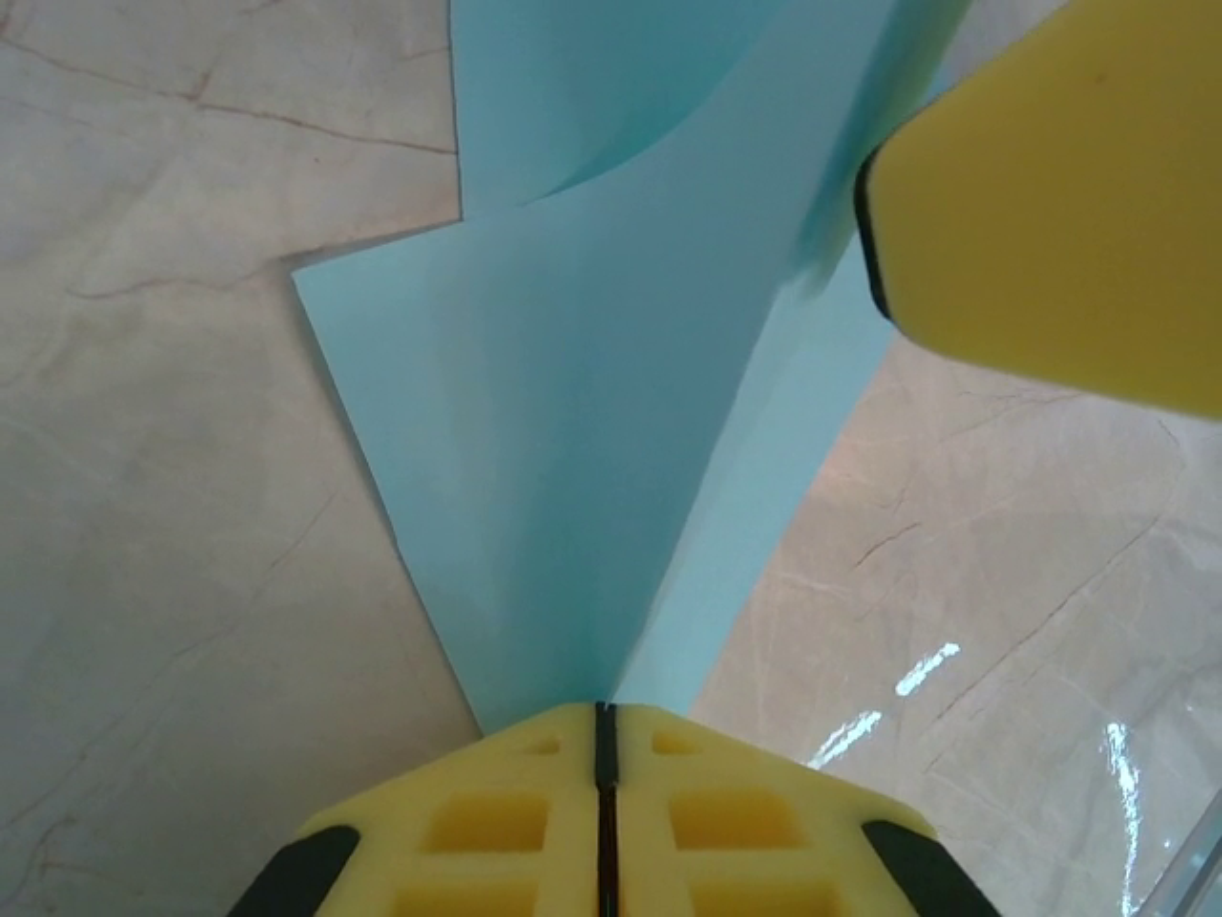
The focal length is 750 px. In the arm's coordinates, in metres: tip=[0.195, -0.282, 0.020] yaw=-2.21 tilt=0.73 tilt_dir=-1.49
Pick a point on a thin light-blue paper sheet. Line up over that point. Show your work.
Thin light-blue paper sheet: pixel (554, 440)
Spot straight below the gripper: (583, 732)
Gap right in the picture ≈ -0.005 m
Gap up in the picture ≈ 0.039 m
Picture right, in the arm's axes = (cos(yaw), sin(yaw)) = (cos(-2.21), sin(-2.21)) = (-0.597, -0.803)
Picture up, in the arm's axes = (-sin(yaw), cos(yaw)) = (0.803, -0.597)
Move = gap right × picture right + gap up × picture up = -0.005 × (-0.597, -0.803) + 0.039 × (0.803, -0.597) = (0.034, -0.019) m
New position = tip + move = (0.195, -0.282) + (0.034, -0.019) = (0.229, -0.301) m
Length of the move = √(0.034² + (-0.019)²) = 0.039 m
Lined up before the move (within 0.02 m)? 0.039 ≥ 0.02, so no
